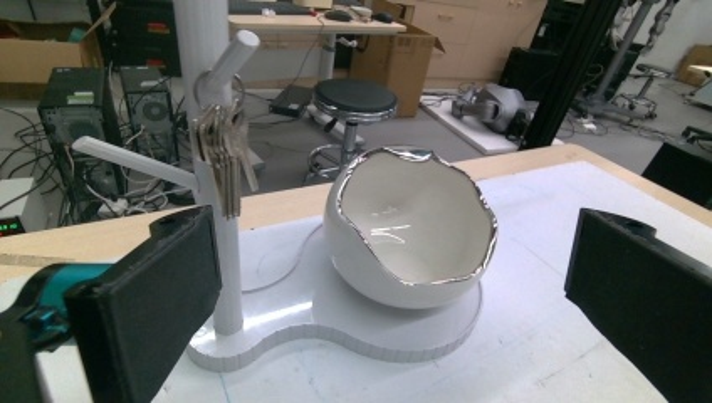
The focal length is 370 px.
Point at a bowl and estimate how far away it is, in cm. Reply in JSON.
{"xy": [412, 222], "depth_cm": 34.1}
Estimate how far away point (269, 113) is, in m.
2.237
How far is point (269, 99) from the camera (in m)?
2.398
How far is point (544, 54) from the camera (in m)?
2.929
